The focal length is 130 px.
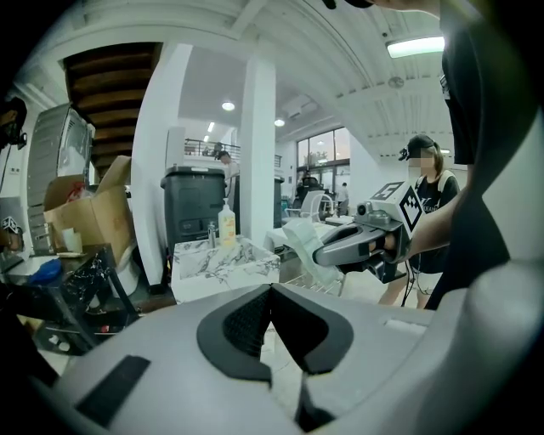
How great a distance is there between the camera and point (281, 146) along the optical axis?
20.202 ft

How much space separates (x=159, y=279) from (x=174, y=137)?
1.912 m

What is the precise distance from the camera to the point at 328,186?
18.665ft

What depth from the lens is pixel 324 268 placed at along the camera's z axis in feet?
0.615

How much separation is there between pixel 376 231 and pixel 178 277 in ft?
1.863

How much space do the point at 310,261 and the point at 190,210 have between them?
3.444 ft

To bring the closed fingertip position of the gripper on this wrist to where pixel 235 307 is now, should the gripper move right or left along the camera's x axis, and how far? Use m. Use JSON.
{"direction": "left", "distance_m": 0.028}

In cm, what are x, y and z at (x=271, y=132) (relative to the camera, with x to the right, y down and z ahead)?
(0.0, -70.8, 95.3)

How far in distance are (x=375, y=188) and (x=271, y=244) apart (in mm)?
4907

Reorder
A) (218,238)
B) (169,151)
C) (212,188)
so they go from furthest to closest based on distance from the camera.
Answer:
(169,151) > (212,188) > (218,238)

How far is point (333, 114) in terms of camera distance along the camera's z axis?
1.941 meters

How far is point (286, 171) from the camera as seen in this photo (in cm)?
648.2

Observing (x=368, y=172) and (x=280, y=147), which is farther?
(x=280, y=147)

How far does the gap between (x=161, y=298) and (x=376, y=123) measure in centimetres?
438.9

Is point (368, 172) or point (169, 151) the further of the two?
point (368, 172)

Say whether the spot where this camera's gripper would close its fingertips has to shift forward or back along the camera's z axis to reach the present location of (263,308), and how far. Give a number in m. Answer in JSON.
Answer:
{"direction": "back", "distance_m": 0.023}

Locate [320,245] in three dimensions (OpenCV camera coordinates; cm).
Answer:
(7.3, 4.2, 18.6)

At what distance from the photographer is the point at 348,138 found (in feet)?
14.681

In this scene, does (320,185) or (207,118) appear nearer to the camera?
(320,185)

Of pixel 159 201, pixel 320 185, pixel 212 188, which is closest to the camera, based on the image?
pixel 212 188

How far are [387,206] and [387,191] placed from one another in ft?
0.133

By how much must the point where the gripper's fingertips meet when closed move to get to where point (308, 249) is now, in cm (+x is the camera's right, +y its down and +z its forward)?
(4.6, -0.6, 7.4)

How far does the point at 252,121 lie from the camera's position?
0.852m

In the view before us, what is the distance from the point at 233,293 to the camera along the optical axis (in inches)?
3.22

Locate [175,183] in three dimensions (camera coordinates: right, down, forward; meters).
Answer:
(-0.751, -0.263, 0.857)

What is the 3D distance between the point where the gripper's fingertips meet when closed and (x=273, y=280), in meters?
0.538

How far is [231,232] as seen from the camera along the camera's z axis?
2.584 ft
